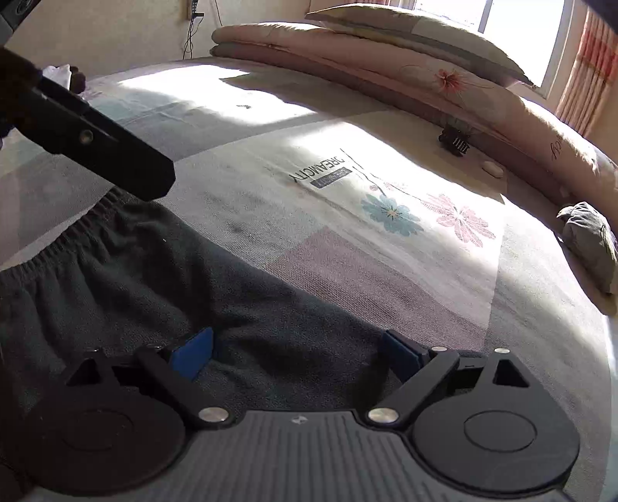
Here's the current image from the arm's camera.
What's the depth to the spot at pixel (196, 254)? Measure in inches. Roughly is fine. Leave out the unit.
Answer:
6
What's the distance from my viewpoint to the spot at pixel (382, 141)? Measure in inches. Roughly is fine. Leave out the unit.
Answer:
18
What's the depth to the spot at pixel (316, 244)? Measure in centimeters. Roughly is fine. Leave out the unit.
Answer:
24
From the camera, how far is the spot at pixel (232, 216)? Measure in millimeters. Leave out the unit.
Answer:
242
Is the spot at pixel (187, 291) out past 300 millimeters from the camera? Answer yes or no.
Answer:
no
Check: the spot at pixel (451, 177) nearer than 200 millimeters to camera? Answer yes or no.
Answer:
no
